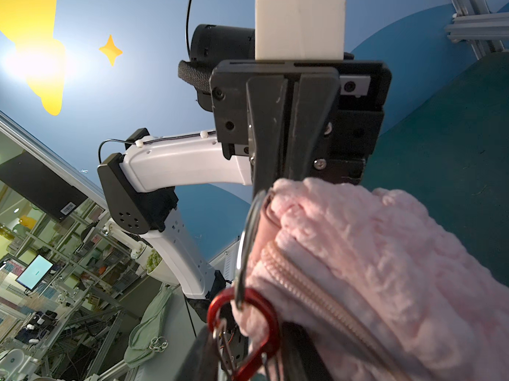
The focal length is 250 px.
Input: Sideways adjustment for the red clasp near <269, 346>? [inches]
Output: 0.4 in to the right
